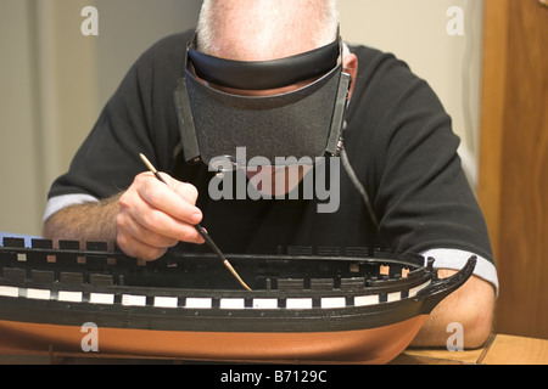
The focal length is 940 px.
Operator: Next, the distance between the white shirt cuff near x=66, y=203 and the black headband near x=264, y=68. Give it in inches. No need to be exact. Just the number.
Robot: 18
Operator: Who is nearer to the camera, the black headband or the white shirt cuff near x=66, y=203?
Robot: black headband
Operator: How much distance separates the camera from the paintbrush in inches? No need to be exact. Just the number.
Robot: 39
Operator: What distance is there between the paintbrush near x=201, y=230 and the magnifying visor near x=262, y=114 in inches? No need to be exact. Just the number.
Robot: 6
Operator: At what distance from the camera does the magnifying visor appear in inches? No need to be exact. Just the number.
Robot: 41
